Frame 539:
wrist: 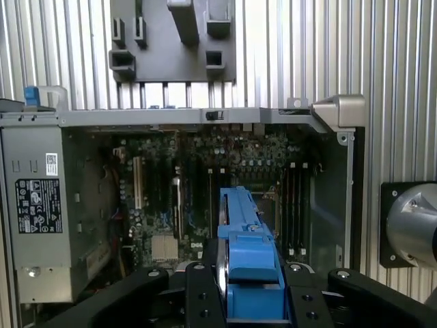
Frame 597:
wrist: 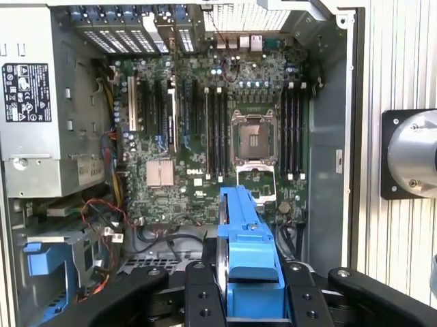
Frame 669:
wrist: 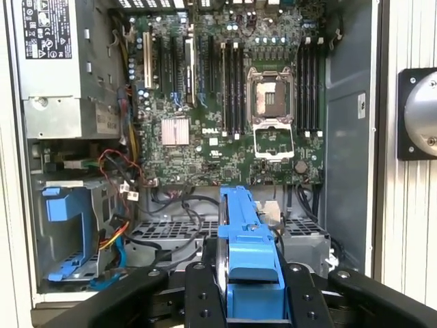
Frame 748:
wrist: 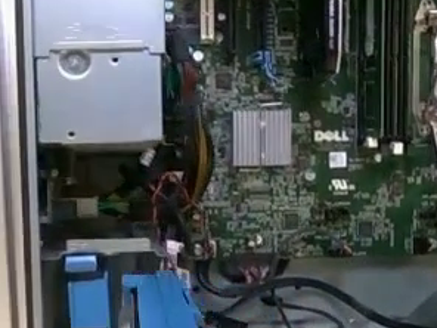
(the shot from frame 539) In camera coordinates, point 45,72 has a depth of 448 mm.
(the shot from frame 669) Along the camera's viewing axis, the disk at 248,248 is 105 mm out.
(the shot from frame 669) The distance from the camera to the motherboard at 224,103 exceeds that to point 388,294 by 348 mm.
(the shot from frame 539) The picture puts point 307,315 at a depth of 82 mm.
